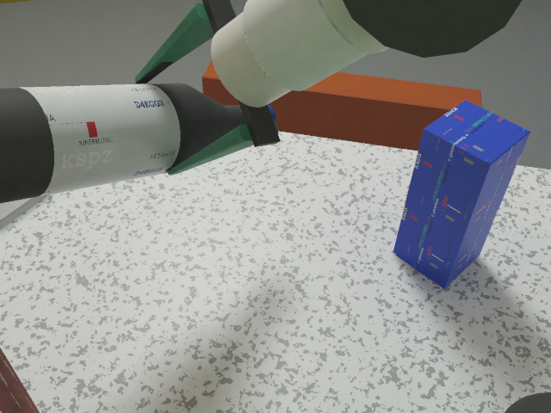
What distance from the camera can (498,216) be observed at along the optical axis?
698 mm

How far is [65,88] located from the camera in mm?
403

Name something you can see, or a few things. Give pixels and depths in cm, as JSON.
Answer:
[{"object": "box", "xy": [457, 190], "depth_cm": 53.2}]

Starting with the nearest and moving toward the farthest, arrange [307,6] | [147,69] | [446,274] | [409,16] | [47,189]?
[409,16]
[307,6]
[47,189]
[147,69]
[446,274]

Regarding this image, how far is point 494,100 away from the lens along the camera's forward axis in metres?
2.235

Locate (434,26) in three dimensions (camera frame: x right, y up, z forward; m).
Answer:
(0.077, 0.088, 0.276)

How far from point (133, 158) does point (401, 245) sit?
333 mm

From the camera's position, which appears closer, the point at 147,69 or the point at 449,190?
the point at 147,69

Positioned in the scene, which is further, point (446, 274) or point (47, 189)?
point (446, 274)

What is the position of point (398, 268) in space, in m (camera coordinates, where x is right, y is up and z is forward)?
(0.138, -0.069, 0.637)

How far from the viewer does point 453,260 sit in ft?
1.912

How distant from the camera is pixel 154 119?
43.5cm

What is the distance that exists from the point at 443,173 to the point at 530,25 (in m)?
2.541

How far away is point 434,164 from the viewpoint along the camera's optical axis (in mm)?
538

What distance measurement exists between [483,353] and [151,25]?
2.424 meters

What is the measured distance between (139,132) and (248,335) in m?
0.249

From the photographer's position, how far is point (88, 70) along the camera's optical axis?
2.345 m

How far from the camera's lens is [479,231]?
589 mm
